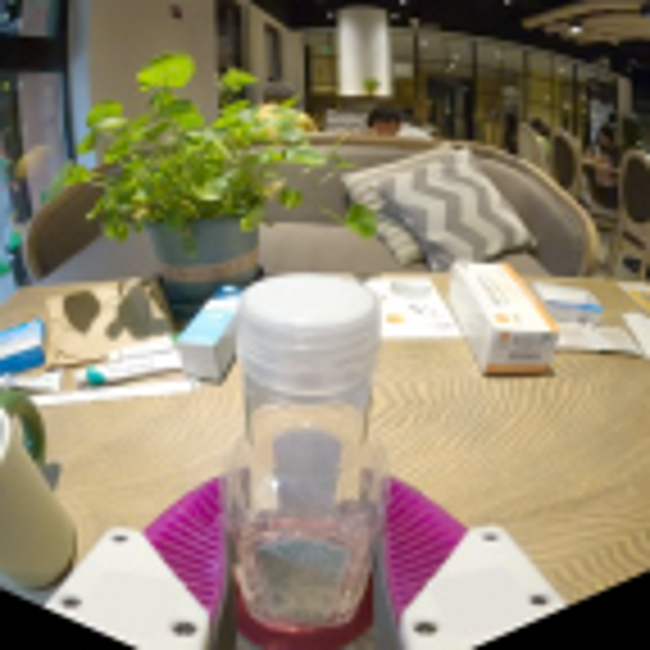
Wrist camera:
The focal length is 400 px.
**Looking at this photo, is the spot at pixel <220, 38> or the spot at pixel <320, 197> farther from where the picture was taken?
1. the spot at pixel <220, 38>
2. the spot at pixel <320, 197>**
1.

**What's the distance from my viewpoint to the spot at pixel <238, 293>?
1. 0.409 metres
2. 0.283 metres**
1.

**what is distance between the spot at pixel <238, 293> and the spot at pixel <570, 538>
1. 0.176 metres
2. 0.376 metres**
2.

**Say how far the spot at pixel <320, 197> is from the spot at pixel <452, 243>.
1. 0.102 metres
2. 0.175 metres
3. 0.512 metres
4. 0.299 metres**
3.

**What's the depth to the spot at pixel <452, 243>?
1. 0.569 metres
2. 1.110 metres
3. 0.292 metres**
2.

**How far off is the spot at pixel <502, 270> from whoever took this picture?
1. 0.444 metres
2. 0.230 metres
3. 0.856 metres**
1.

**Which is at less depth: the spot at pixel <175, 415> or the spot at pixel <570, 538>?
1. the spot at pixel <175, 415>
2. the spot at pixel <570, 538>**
2.

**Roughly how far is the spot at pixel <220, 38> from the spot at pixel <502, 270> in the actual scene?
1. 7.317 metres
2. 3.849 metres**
2.

